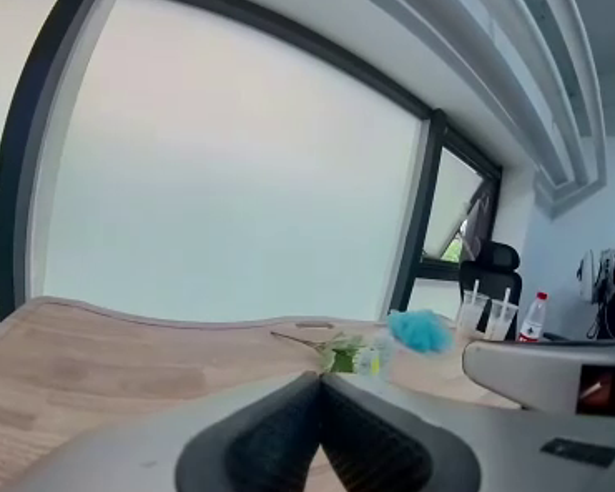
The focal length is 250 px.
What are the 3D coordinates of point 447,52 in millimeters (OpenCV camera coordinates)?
(589, -818, 813)

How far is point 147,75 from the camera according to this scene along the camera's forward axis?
2.161 ft

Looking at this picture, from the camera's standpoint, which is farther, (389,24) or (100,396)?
(389,24)

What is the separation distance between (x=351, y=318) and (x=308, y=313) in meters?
0.266

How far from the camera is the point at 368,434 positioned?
0.072 m

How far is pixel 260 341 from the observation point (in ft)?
1.676

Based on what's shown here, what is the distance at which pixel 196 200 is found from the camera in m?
0.814

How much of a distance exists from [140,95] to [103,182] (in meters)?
0.308

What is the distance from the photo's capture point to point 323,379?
99 millimetres

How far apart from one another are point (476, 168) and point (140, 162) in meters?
2.016

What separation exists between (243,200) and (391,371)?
2.369 ft

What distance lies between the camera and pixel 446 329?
63.4cm

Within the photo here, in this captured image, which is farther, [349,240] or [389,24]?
[349,240]

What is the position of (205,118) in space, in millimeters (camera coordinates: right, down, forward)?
(-353, -438, 778)

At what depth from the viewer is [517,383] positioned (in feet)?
0.304

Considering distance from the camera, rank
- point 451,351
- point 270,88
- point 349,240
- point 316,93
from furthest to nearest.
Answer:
point 349,240, point 316,93, point 270,88, point 451,351

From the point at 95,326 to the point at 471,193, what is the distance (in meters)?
2.287

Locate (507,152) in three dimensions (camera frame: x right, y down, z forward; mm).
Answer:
(1359, -639, 1371)

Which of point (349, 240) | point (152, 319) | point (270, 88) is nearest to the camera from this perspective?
point (152, 319)

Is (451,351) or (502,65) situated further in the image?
(502,65)

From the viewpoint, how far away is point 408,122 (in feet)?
3.981

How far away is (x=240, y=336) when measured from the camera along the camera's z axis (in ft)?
1.687

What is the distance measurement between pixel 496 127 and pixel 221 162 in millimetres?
1451
